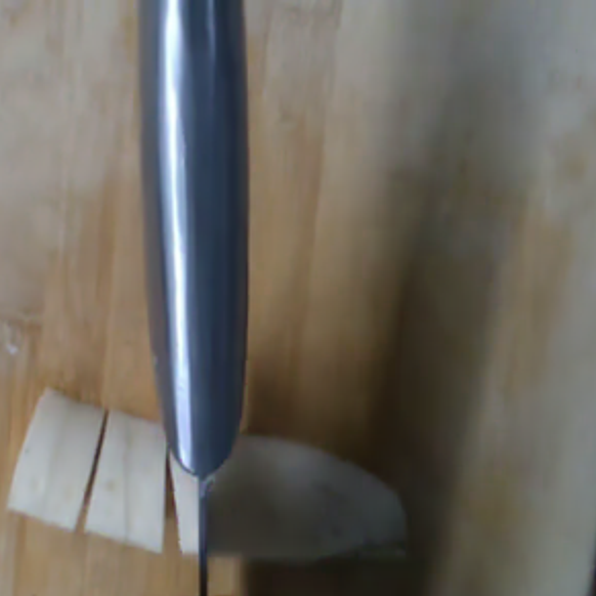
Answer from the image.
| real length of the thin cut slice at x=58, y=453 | 3.7 cm |
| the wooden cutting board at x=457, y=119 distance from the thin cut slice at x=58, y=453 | 15.0 cm |
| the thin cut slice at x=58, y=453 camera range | 26.4 cm |
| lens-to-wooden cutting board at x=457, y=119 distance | 26.8 cm |
